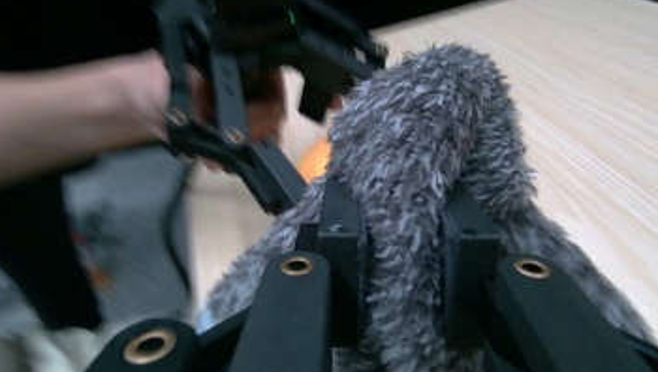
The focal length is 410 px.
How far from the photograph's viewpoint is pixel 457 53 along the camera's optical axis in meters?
0.093

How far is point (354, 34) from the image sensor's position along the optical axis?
8.33 inches

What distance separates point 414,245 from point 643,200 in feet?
0.916

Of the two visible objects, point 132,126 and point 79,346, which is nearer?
point 132,126

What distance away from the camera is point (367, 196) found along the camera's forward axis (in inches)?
3.27

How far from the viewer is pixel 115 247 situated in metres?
1.325

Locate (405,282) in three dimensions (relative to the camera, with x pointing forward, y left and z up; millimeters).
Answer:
(76, -14, -18)

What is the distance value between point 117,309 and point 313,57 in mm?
1167

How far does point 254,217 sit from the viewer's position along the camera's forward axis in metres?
0.326

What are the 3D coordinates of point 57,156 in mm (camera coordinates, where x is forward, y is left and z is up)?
(313, 202, 22)

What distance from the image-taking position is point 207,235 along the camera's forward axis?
320 millimetres

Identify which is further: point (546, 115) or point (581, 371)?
point (546, 115)

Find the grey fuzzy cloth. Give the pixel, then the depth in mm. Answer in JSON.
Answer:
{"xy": [422, 192], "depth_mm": 79}

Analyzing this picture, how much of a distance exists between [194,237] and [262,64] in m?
0.169

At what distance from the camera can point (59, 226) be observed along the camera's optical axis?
0.435 metres

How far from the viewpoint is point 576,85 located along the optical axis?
38.3cm

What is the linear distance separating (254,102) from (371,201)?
16.4cm
